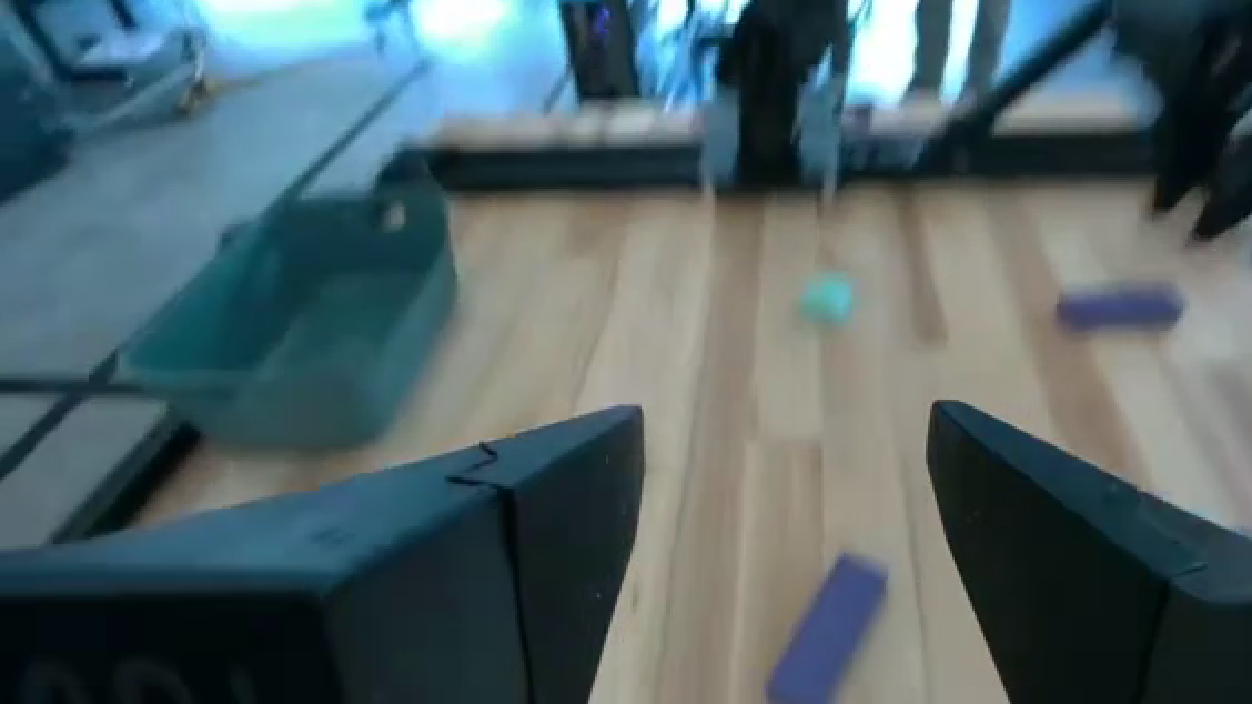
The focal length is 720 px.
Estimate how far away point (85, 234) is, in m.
2.472
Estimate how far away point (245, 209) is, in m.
2.513
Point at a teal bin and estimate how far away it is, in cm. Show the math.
Pixel: (283, 349)
Opposite edges: (208, 436), (443, 196)
Size in the image = √((443 - 208)² + (436 - 196)²) = 336 px
Real size ≈ 22.1 cm
Distance = focal length × real size / size in the image = 720 × 22.1 / 336 = 47.4 cm
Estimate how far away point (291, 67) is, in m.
3.611
